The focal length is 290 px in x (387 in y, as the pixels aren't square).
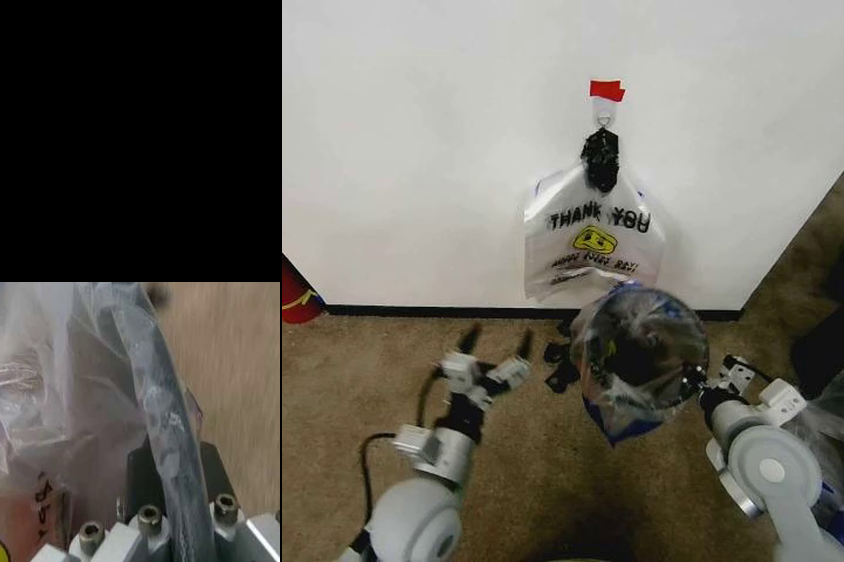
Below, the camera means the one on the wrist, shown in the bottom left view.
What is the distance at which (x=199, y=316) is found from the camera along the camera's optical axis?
426mm

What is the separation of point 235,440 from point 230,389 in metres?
0.05

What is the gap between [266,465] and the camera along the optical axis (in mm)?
350

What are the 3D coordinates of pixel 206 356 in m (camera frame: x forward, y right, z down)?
(0.413, 0.094, -0.069)

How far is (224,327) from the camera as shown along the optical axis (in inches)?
15.95

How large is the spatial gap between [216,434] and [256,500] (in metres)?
0.08

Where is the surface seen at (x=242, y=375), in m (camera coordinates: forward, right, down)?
(0.384, 0.135, -0.046)

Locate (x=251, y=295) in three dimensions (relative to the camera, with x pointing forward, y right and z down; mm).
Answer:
(392, 148, -126)

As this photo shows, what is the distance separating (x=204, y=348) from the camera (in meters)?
0.42

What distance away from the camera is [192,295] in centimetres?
43.6

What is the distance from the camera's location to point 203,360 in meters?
0.41

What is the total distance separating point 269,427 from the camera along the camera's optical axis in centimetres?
35.6

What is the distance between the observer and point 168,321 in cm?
45.3

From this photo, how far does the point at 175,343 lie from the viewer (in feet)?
1.45
